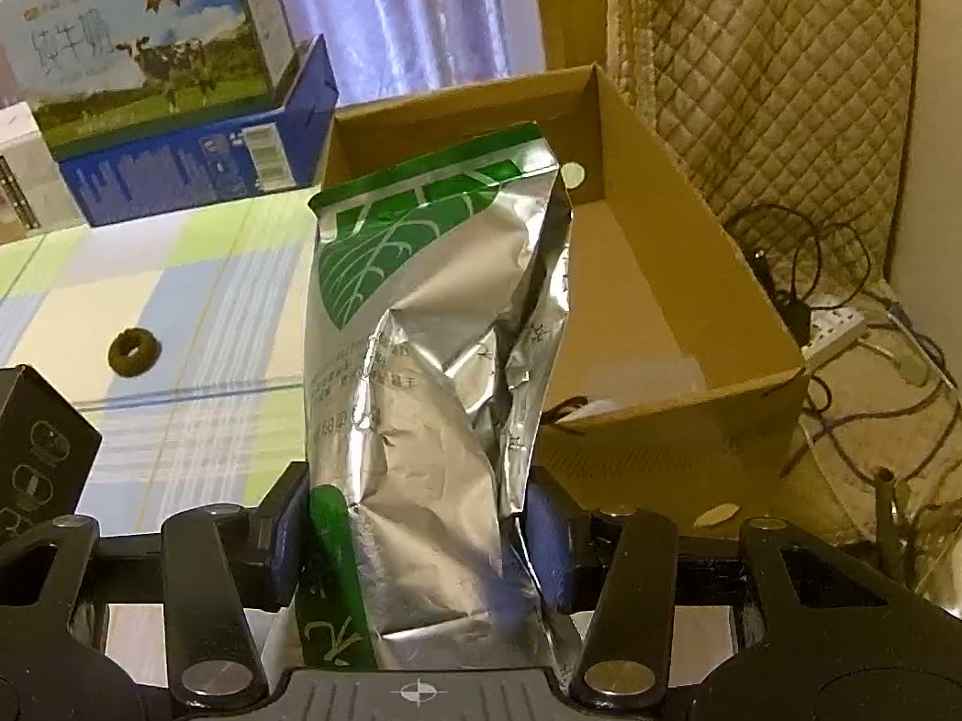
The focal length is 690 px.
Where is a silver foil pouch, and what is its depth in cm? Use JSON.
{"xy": [436, 307], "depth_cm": 13.7}
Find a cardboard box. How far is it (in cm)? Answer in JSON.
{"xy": [645, 233], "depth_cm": 47.1}
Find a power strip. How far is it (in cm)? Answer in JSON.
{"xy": [839, 328], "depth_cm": 77.9}
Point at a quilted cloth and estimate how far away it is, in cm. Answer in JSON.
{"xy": [763, 34], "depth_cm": 68.0}
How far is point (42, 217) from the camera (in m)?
0.73
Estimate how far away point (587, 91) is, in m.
0.50
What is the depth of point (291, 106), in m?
0.65
